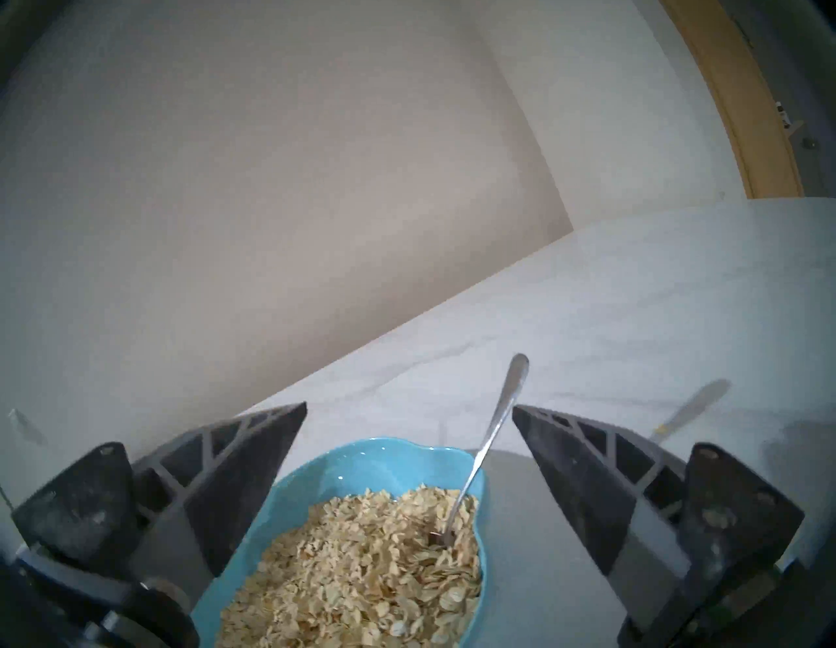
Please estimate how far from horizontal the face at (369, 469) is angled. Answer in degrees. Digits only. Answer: 65
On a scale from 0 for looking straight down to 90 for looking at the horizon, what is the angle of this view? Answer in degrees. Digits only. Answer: 77
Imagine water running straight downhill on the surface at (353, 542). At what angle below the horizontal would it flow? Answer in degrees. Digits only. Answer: 9
